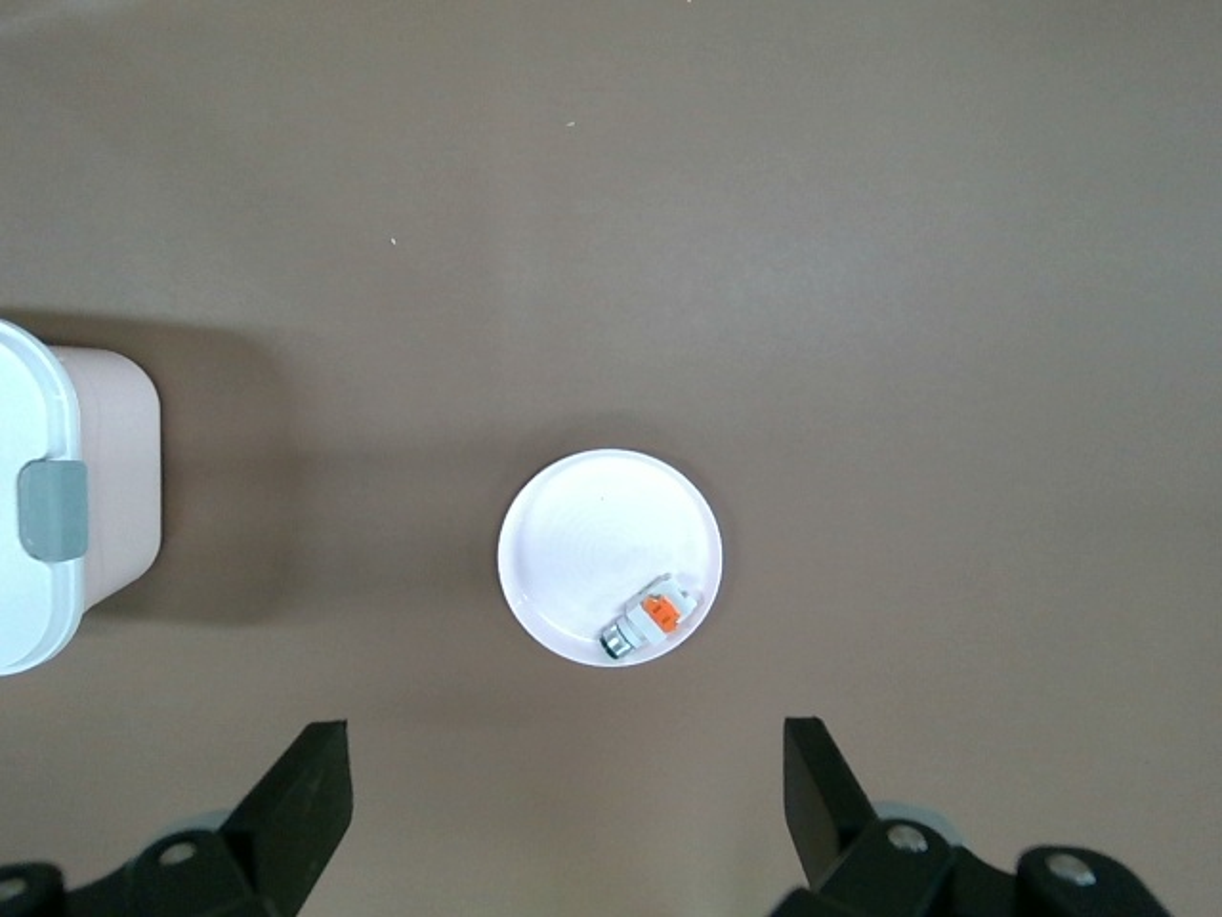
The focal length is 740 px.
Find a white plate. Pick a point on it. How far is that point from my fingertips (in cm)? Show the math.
Where the fingertips would meet: pixel (566, 730), depth ≈ 16.4 cm
White plate: pixel (608, 520), depth ≈ 61.6 cm
Forward = object depth - fingertip depth = 61.6 - 16.4 = 45.2 cm
Right of the fingertips ≈ 0.5 cm
Down from the fingertips ≈ -1.1 cm
Straight-line distance = sqrt(forward^2 + right^2 + down^2) = sqrt(45.2^2 + 0.5^2 + (-1.1)^2) = 45.2 cm
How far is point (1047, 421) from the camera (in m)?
0.603
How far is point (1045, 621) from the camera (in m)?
0.627
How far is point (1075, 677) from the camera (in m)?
0.634
